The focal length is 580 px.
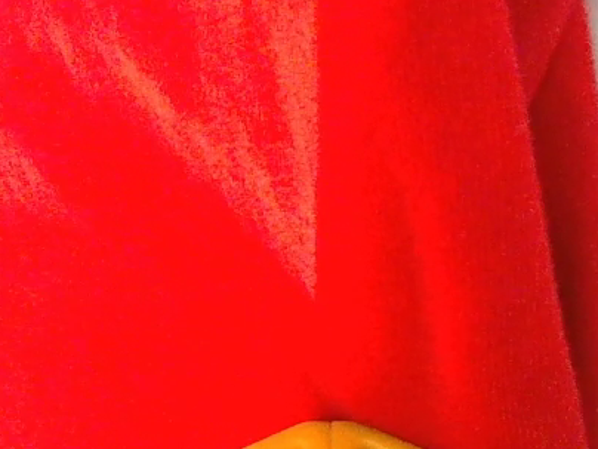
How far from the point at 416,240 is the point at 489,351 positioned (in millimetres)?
17

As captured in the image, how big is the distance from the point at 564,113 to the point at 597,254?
19 millimetres

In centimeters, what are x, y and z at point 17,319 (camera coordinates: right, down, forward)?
(-6.5, 2.2, 13.6)

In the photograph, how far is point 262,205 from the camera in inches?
3.82

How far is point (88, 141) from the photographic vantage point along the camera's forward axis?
118 mm

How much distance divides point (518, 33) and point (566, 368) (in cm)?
4.2

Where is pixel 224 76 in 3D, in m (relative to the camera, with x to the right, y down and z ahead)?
(-0.012, -0.025, 0.099)

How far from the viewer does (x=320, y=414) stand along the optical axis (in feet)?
0.304

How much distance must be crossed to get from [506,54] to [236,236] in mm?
53

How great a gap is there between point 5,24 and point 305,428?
105 mm

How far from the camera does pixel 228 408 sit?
0.107 m

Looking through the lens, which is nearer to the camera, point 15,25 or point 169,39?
point 169,39

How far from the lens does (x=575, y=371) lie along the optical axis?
75mm

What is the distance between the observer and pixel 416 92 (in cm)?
7.4

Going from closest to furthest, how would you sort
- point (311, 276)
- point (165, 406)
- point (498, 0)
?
point (498, 0) → point (311, 276) → point (165, 406)

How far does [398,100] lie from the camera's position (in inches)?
2.97

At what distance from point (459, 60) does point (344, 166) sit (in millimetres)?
21

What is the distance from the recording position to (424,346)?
0.078 metres

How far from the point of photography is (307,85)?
0.089 m

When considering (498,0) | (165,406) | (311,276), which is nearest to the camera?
(498,0)

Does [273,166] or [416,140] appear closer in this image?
[416,140]

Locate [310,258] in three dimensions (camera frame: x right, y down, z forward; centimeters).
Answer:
(0.2, 0.5, 9.2)
